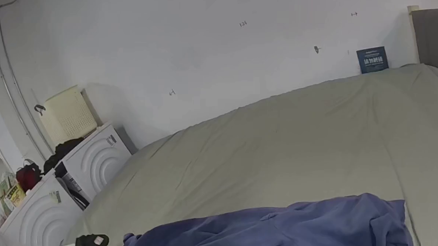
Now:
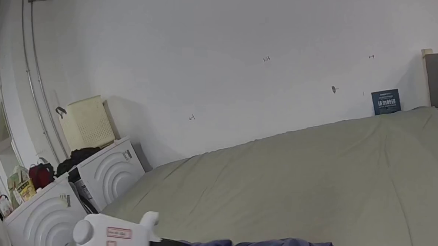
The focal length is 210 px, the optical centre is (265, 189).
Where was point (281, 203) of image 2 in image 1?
[266, 170]
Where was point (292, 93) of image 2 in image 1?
[273, 57]
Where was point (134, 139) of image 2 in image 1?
[117, 123]
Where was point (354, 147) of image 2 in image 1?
[341, 106]
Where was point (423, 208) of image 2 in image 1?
[417, 168]
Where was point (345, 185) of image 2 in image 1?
[332, 146]
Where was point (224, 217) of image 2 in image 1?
[209, 190]
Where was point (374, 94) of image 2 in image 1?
[359, 53]
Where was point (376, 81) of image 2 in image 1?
[361, 39]
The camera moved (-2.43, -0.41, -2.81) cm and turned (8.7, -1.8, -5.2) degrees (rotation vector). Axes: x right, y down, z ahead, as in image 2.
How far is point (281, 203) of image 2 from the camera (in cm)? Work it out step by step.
In image 1: (266, 170)
Lens distortion: small
Corrected for the turn = (266, 170) rotated by (-8.7, 1.8, 5.2) degrees = (273, 202)
Shift in x = 273 - 281 = -8 px, too small to triangulate
Depth ≈ 55.0 cm
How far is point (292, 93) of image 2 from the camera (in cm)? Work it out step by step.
In image 1: (273, 57)
Lens distortion: too large to triangulate
Depth ≈ 118.5 cm
